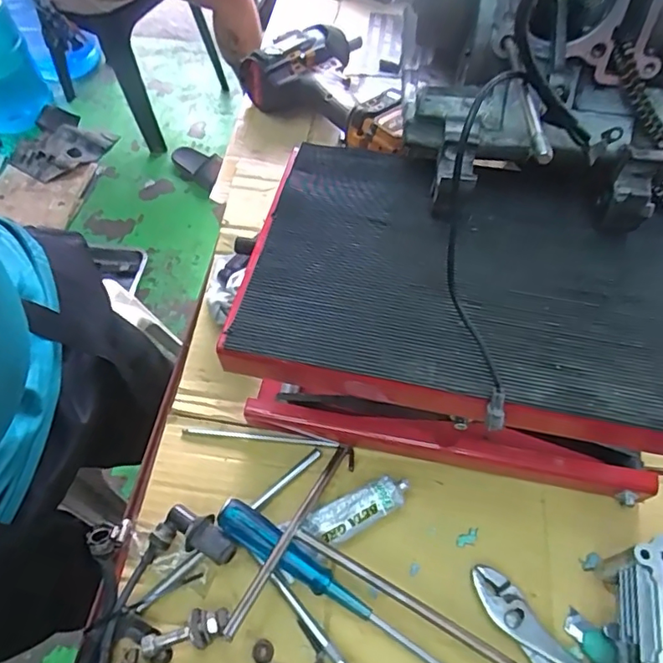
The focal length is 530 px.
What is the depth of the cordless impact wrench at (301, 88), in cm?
69.9
